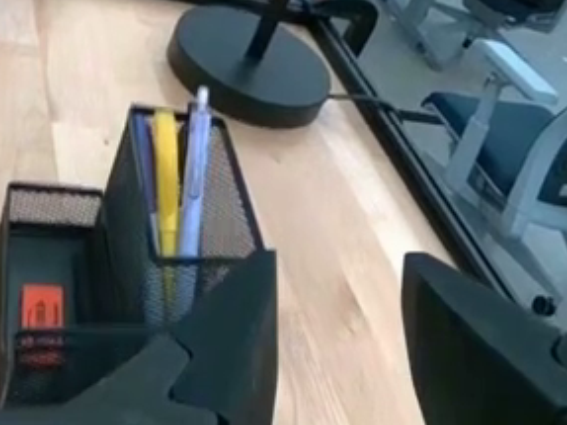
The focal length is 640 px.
Distance of the spot at 405,147 from the lens? Answer: 573 mm
From where this photo was taken, how far away is the spot at 251,305? Answer: 83 mm
Give me the depth of the spot at 413,236. Answer: 516 mm
